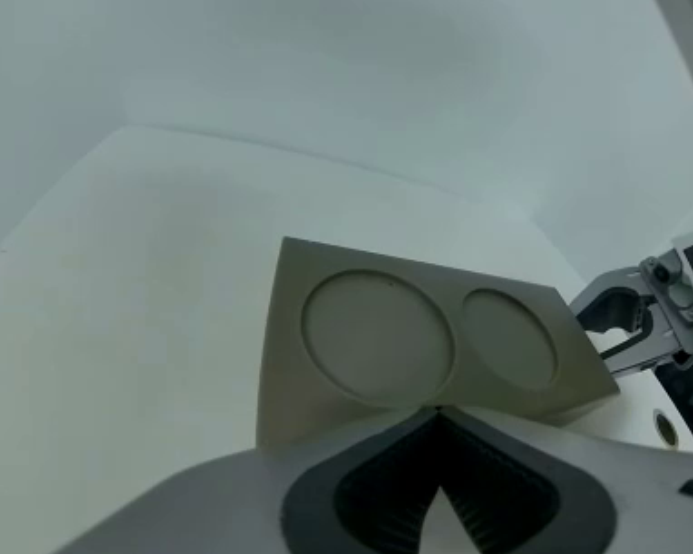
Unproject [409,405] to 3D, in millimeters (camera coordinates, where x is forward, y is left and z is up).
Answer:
(118, -26, -60)

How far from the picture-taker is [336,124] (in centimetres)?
39.0

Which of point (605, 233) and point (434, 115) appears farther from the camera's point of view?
point (605, 233)

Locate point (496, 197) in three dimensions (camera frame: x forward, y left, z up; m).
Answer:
(0.492, -0.300, 0.170)

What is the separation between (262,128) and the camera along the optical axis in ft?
1.27

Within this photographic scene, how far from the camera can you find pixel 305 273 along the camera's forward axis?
6.12 inches

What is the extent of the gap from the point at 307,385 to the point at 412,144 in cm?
41.4

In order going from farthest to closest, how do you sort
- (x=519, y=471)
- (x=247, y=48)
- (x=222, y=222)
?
(x=247, y=48)
(x=222, y=222)
(x=519, y=471)

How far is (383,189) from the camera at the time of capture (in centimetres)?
40.0

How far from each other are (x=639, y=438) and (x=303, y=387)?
0.37 metres

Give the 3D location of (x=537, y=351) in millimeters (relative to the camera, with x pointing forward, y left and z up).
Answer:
(149, -125, -52)

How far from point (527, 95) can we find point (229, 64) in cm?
46.0

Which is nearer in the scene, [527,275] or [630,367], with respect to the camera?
[630,367]

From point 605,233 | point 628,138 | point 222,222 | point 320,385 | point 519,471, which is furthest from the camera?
point 605,233

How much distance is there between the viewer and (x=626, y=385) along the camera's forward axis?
0.22 metres

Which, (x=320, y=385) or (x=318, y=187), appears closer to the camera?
(x=320, y=385)

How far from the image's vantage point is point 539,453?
0.05m

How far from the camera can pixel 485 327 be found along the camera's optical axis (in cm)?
15.5

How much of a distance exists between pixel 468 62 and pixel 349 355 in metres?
0.44

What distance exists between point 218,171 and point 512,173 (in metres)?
0.50

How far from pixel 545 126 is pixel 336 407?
56.5cm

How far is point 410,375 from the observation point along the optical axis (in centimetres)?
12.6

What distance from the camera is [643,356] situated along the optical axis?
0.14 meters
